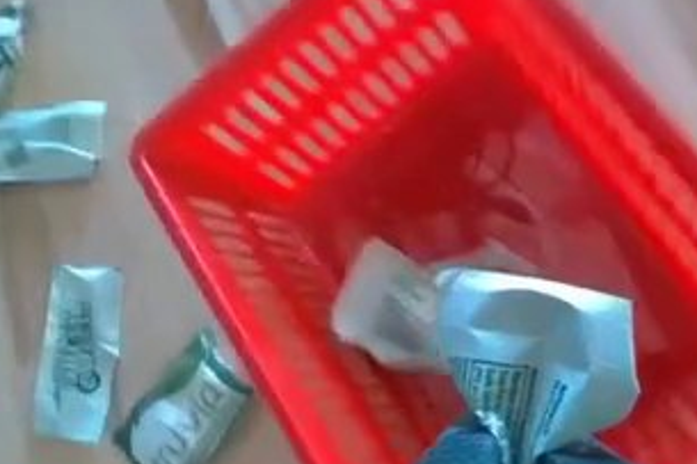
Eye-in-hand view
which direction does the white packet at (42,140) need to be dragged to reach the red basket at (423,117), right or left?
Right

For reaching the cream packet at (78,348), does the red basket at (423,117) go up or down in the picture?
Down

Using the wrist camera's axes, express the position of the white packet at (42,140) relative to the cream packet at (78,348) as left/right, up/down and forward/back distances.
Left: 21 millimetres / up: 78 millimetres / forward: 15 millimetres

